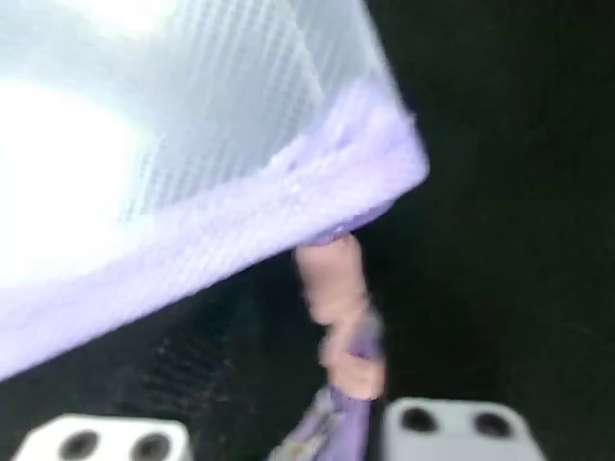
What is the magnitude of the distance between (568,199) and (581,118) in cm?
2.2

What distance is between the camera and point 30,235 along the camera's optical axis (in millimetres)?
102

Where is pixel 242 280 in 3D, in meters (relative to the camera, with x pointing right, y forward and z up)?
(-0.017, 0.121, -0.015)

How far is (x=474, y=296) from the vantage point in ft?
0.418

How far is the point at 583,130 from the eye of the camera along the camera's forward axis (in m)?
0.116

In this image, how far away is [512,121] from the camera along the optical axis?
0.114 meters

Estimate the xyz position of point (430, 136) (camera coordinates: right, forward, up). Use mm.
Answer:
(33, 113, 23)

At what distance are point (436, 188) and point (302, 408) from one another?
7.8 centimetres

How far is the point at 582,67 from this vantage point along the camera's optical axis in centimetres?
11.1

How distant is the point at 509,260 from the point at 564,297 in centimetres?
2.2

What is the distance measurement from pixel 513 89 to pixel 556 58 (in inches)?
0.51

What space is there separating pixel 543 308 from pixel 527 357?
0.017 metres

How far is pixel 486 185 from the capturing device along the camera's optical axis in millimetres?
118

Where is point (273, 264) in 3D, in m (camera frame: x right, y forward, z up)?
(-0.008, 0.121, -0.011)

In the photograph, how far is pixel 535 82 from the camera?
11.1 cm

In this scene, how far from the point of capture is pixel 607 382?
0.140m

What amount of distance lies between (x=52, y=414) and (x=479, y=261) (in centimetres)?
13.2

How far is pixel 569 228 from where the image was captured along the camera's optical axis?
124 millimetres
